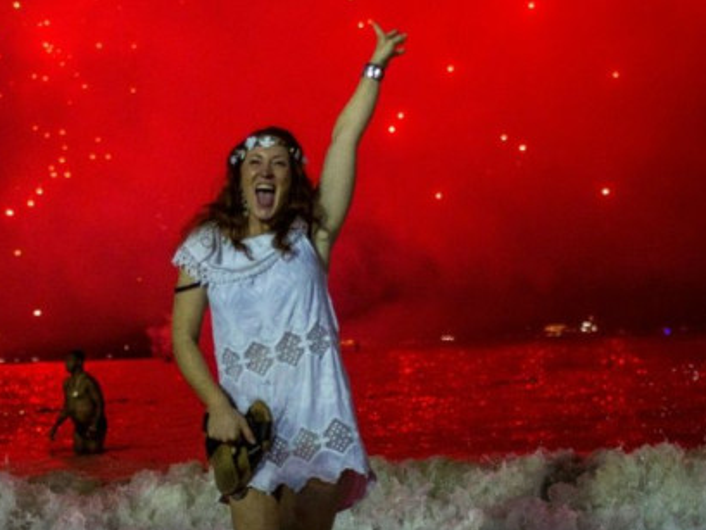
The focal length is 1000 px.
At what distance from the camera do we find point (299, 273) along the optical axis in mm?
3698

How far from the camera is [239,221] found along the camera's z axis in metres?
3.84

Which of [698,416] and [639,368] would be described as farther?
[639,368]

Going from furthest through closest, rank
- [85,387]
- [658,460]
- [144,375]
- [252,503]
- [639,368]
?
[144,375] → [639,368] → [85,387] → [658,460] → [252,503]

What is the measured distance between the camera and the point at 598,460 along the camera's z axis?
9337 millimetres

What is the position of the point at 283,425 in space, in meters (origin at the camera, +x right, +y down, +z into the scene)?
(-0.25, 0.59, 3.63)

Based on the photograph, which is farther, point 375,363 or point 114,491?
point 375,363

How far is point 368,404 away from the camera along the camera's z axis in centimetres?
3008

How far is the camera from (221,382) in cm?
377

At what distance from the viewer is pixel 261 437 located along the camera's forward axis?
3521mm

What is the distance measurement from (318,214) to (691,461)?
5809 millimetres

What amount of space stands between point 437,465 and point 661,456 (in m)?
2.58

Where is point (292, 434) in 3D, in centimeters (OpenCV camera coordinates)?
(-22, 61, 362)

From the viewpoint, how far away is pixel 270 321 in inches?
144

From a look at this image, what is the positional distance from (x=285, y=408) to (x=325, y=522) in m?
0.45

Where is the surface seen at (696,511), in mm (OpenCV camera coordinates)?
(2449, 1768, 7303)

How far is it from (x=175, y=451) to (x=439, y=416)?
9.32 meters

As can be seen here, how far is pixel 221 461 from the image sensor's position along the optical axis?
3.47m

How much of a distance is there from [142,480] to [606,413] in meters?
17.1

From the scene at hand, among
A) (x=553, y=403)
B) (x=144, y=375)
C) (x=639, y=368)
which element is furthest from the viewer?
(x=144, y=375)

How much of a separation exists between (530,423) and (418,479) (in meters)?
13.4

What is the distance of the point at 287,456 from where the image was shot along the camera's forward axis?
362 centimetres

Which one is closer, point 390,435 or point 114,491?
point 114,491
